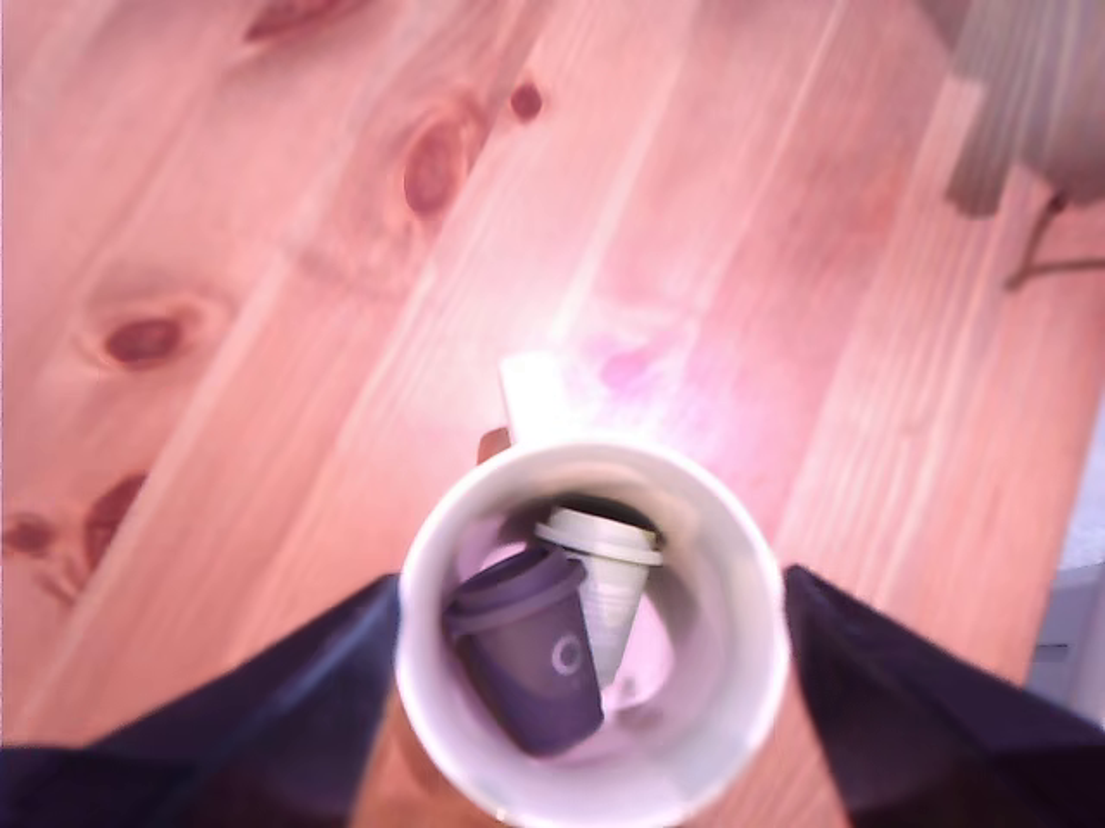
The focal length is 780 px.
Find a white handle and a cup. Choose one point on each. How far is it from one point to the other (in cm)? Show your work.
White handle: pixel (530, 380), depth ≈ 18.6 cm
Cup: pixel (693, 697), depth ≈ 20.0 cm
Offset across the image ≈ 9.1 cm
Depth offset = 20.0 − 18.6 = 1.4 cm
Total distance = √(offset across the image² + depth offset²) = √(9.1² + 1.4²) = 9.2 cm
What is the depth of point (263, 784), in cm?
8.4
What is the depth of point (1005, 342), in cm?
26.2
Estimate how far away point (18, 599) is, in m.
0.231
